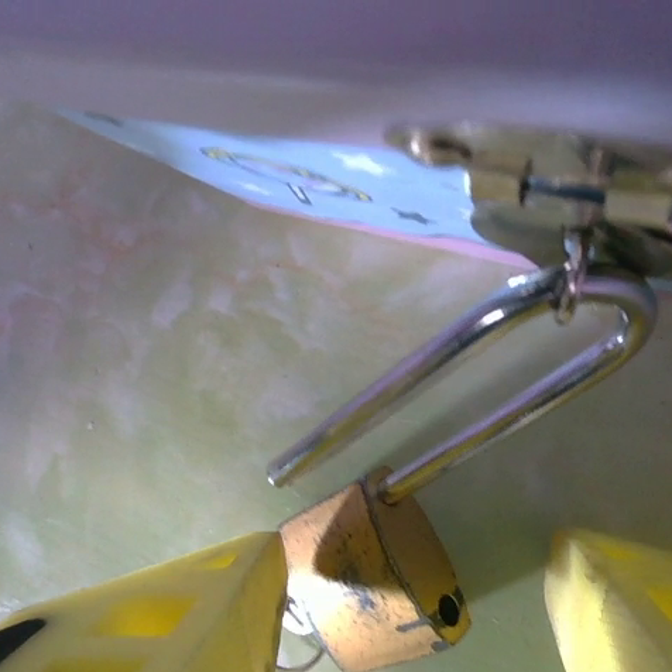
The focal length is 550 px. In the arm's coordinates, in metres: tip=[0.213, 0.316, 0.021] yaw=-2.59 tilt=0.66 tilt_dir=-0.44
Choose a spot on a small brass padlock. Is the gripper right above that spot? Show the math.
Small brass padlock: pixel (374, 592)
Where the gripper would land: (423, 552)
Error right in the picture ~ -0.007 m
Error up in the picture ~ -0.006 m
Picture right, in the arm's axes = (cos(yaw), sin(yaw)) = (cos(-2.59), sin(-2.59)) = (-0.852, -0.524)
Picture up, in the arm's axes = (-sin(yaw), cos(yaw)) = (0.524, -0.852)
Move = error right * picture right + error up * picture up = -0.007 * (-0.852, -0.524) + (-0.006) * (0.524, -0.852) = (0.003, 0.009) m
Target = tip + move = (0.213, 0.316) + (0.003, 0.009) = (0.216, 0.325) m
Length of the move = sqrt(0.003**2 + 0.009**2) = 0.009 m
Lined up (within 0.02 m)? 0.009 < 0.02, so yes
